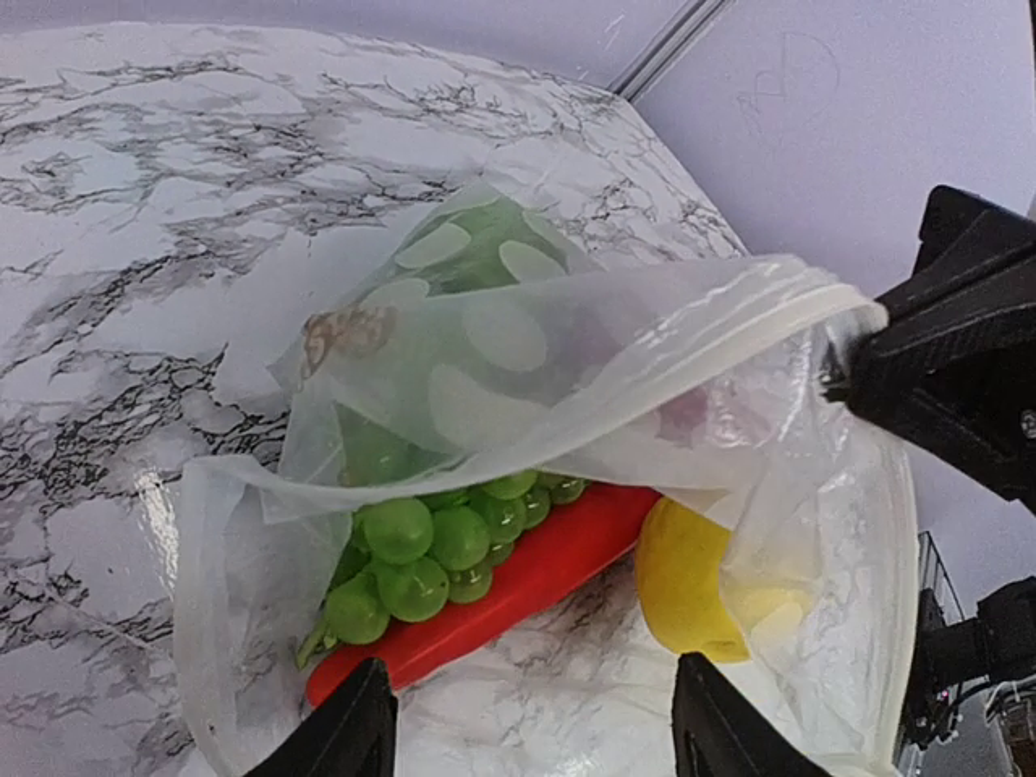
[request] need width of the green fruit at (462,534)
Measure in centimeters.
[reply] Around 1.6 centimetres
